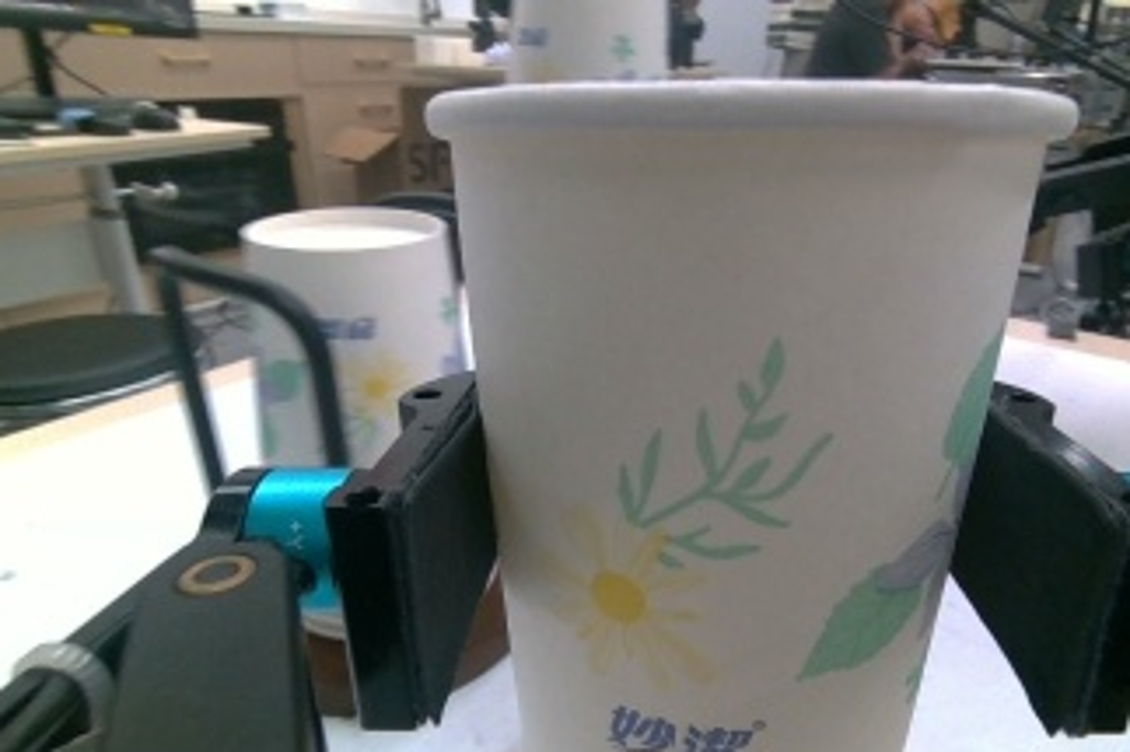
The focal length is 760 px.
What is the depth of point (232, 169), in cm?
238.0
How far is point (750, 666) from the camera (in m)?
0.074
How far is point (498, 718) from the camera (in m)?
0.219
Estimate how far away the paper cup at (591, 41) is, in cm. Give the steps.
Physical size ≈ 5.3 cm
Edge pixels: (512, 41), (666, 41)
Apparent size = 666 − 512 = 154 px
Distance from the camera = focal length × physical size / apparent size = 760 × 5.3 / 154 = 26.2 cm
